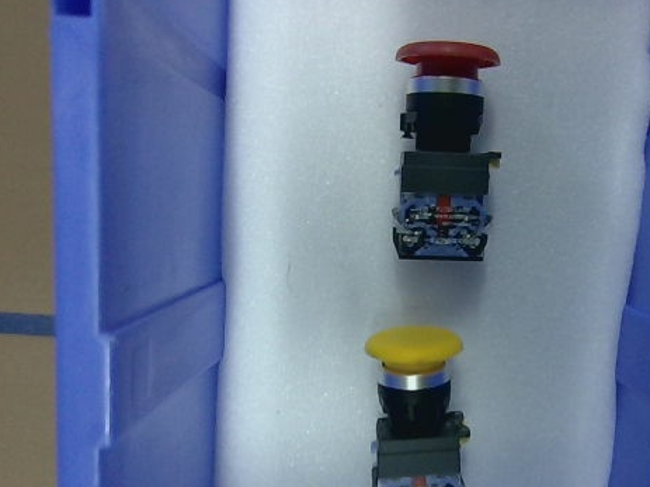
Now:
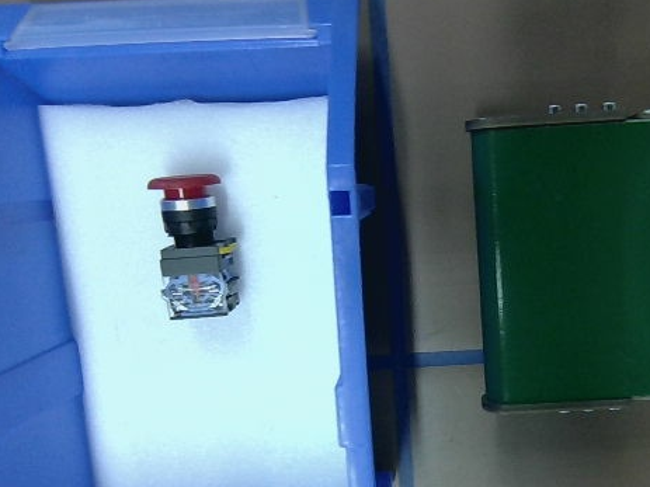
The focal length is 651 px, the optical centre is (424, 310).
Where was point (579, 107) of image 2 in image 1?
out of view
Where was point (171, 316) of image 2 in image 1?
[400, 253]
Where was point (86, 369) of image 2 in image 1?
[232, 326]
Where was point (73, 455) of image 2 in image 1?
[202, 452]
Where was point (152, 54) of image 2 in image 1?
out of view
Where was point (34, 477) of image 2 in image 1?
[166, 482]
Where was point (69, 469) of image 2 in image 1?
[197, 473]
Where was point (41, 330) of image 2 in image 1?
[196, 254]
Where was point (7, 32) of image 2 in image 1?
out of view
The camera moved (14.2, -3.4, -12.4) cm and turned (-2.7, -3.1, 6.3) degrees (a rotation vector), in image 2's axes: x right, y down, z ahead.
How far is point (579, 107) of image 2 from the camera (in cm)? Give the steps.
In image 1: out of view, so can't triangulate
Depth ~ 39.9 cm
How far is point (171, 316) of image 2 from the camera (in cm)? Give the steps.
In image 1: (400, 253)
Lens distortion: small
Corrected for the turn = (400, 253) rotated by (2.7, 3.1, -6.3) degrees = (427, 223)
Disparity in x = 427 - 171 = 256 px
Pixels from centre = 427 - 424 = 3 px
Depth = (focal length * move right - pixels from centre * move ahead) / disparity = (651 * 14.2 - 3 * (-12.4)) / 256 = (9244.2 - (-37.2)) / 256 = 9281.4 / 256 = 36.3 cm
